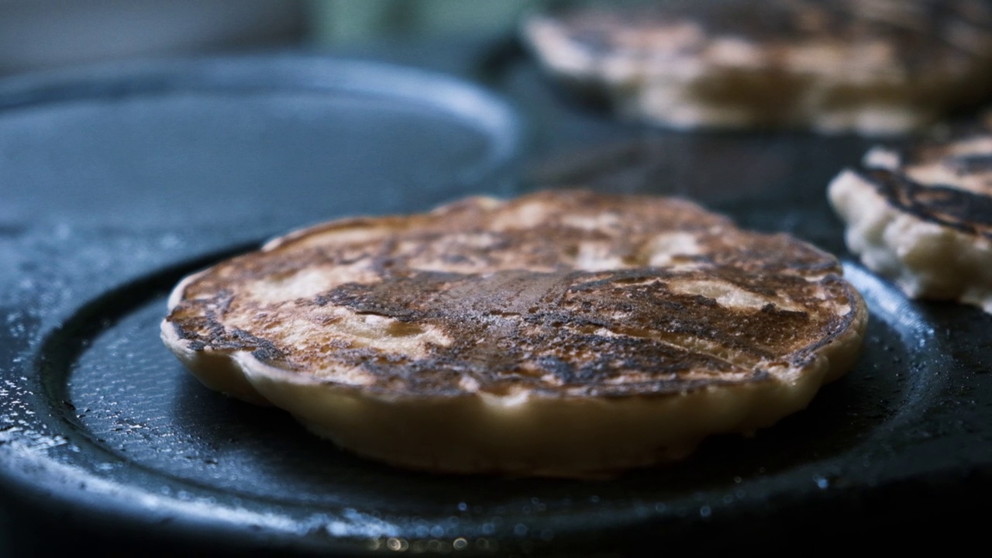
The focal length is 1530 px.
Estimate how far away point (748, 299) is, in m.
0.223
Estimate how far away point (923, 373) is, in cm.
23.1
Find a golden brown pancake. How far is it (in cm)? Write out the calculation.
Pixel: (524, 329)
Opposite edges: (167, 335), (861, 329)
Apparent size = √((861 − 167)² + (335 − 329)²) = 694 px
Physical size ≈ 9.8 cm
Distance = focal length × physical size / apparent size = 1530 × 9.8 / 694 = 21.6 cm
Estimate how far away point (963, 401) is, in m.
0.218
